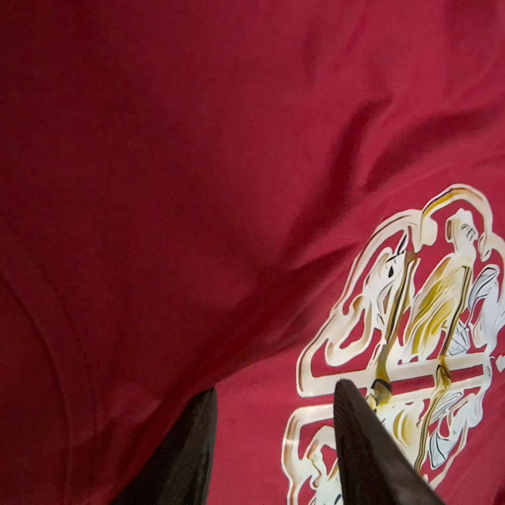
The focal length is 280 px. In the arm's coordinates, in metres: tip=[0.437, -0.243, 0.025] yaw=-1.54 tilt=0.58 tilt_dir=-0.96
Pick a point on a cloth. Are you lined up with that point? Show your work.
Cloth: pixel (142, 171)
Where the gripper would land: (248, 373)
Error right in the picture ≈ -0.033 m
Error up in the picture ≈ 0.071 m
Picture right, in the arm's axes = (cos(yaw), sin(yaw)) = (cos(-1.54), sin(-1.54)) = (0.031, -1.000)
Picture up, in the arm's axes = (-sin(yaw), cos(yaw)) = (1.000, 0.031)
Move = error right · picture right + error up · picture up = -0.033 · (0.031, -1.000) + 0.071 · (1.000, 0.031) = (0.070, 0.035) m
Target = tip + move = (0.437, -0.243) + (0.070, 0.035) = (0.507, -0.208) m
Length of the move = √(0.070² + 0.035²) = 0.078 m
Lined up (within 0.02 m)? 0.078 ≥ 0.02, so no
